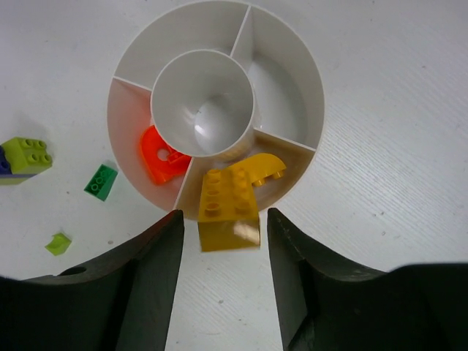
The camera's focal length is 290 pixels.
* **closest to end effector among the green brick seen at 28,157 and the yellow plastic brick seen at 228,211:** The yellow plastic brick.
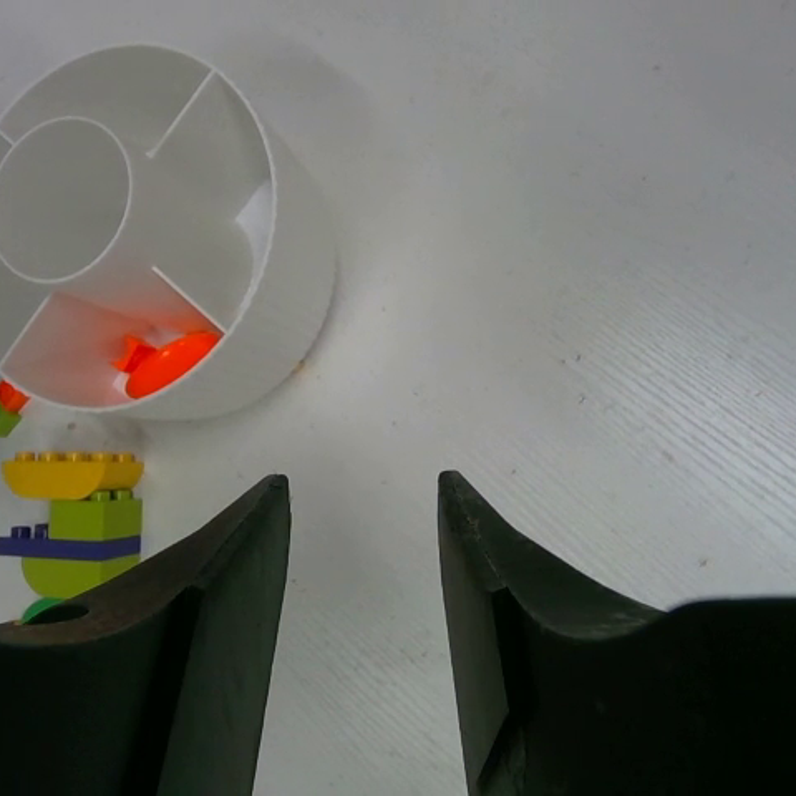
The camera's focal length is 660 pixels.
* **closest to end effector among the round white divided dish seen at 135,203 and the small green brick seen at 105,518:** The round white divided dish.
